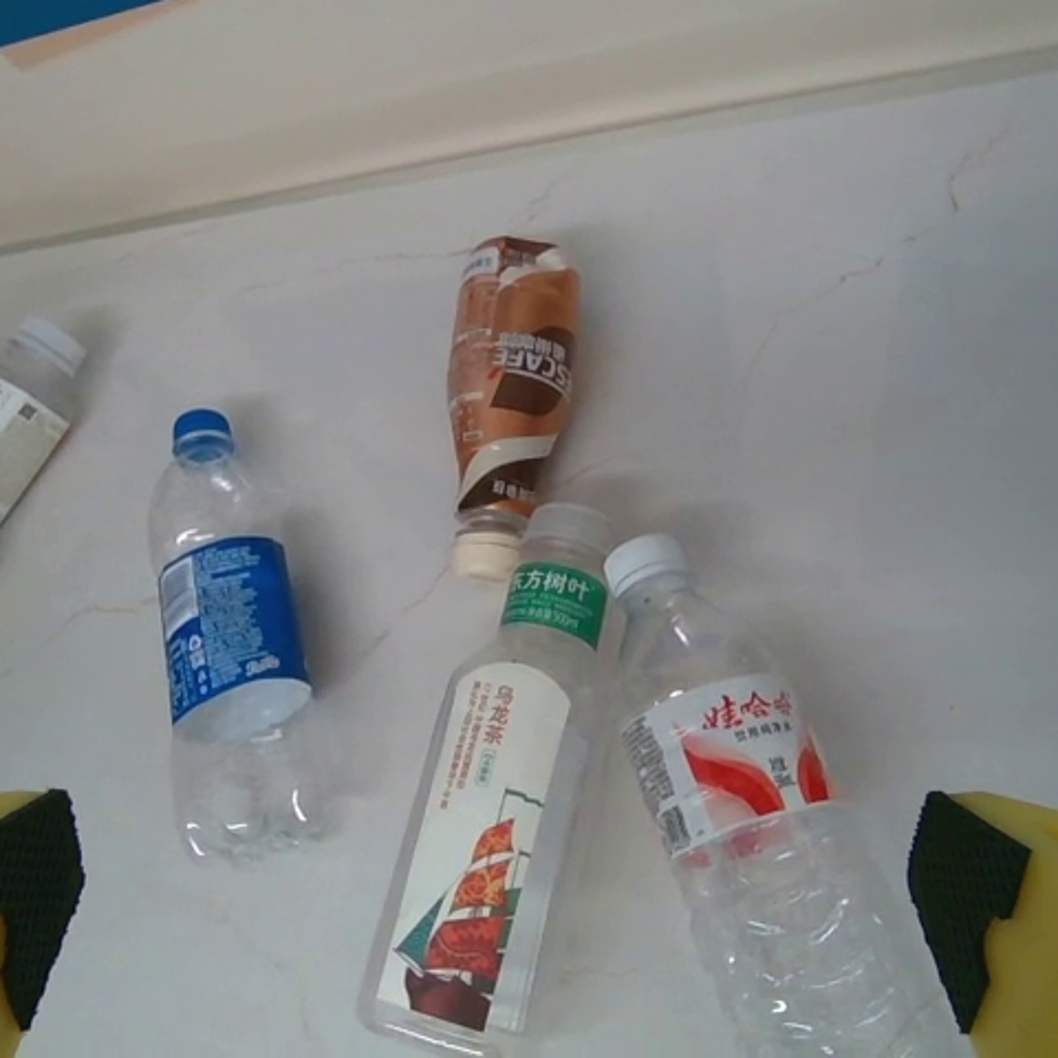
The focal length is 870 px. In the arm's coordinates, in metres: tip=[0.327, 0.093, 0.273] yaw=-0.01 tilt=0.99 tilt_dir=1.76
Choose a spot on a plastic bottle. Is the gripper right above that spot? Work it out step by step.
Plastic bottle: at (247, 794)
Spot straight below the gripper: (690, 939)
Offset right in the picture ≈ -0.166 m
Offset up in the picture ≈ 0.053 m
Picture right, in the arm's axes = (cos(yaw), sin(yaw)) = (cos(-0.01), sin(-0.01)) = (1.000, -0.010)
Picture up, in the arm's axes = (-sin(yaw), cos(yaw)) = (0.010, 1.000)
Move = offset right * picture right + offset up * picture up = -0.166 * (1.000, -0.010) + 0.053 * (0.010, 1.000) = (-0.165, 0.055) m
Goal = tip + move = (0.327, 0.093) + (-0.165, 0.055) = (0.162, 0.148) m
Length of the move = sqrt((-0.165)^2 + 0.055^2) = 0.174 m
Lined up (within 0.02 m)? 0.174 >= 0.02, so no
